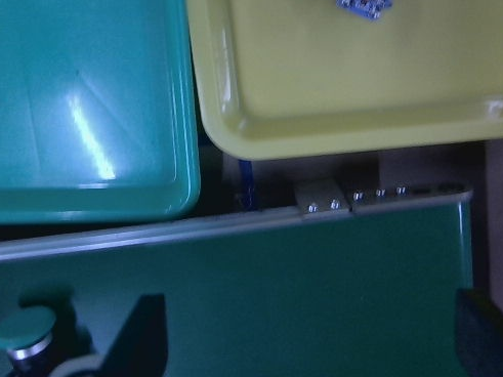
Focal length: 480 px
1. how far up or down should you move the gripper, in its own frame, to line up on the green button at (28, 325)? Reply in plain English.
Should be 3.3 inches down.
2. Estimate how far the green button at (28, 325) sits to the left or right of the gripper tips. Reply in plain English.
It's 6.7 inches to the left.
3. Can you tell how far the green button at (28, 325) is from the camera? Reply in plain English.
Roughly 12.2 inches.
